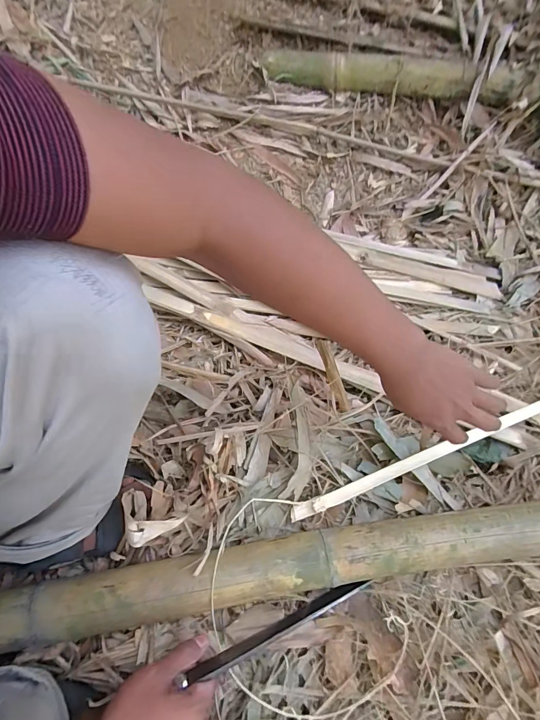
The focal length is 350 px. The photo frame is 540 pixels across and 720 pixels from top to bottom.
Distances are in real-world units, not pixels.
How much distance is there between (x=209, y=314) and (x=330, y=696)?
20.40 inches

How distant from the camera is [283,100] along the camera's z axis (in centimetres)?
77.0

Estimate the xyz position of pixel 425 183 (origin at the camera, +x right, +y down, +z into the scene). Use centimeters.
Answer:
(32.9, -37.3, 76.6)

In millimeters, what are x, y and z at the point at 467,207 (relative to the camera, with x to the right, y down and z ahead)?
(410, -316, 751)

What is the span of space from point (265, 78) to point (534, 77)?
0.53 meters

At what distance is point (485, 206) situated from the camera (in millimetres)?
760

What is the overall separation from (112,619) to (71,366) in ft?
1.18

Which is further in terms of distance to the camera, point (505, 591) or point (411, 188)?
point (411, 188)

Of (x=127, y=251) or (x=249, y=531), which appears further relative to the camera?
(x=249, y=531)

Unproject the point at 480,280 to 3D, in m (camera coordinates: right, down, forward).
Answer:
(0.406, -0.153, 0.697)

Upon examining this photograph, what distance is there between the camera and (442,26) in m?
0.72

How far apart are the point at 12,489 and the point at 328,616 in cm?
38.2

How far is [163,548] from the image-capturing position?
45.4cm

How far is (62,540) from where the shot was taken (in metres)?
0.35

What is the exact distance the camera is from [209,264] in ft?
0.81

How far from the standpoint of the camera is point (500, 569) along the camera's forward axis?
465mm

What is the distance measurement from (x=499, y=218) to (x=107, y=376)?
857 millimetres

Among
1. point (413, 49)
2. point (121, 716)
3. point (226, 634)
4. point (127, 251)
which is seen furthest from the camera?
point (413, 49)

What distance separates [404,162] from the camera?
763 mm

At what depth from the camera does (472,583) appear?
19.02 inches

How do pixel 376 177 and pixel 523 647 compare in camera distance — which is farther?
pixel 376 177

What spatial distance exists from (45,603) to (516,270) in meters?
0.92

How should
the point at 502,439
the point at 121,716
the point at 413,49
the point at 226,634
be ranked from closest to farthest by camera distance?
the point at 121,716
the point at 226,634
the point at 502,439
the point at 413,49
